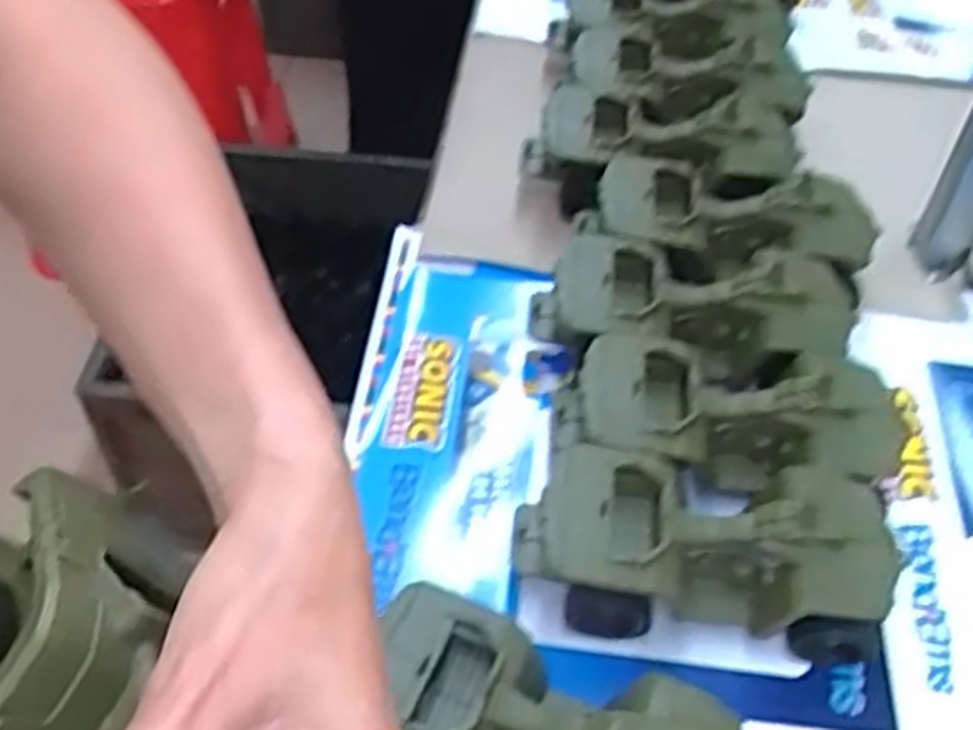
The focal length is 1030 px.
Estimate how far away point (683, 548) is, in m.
0.499
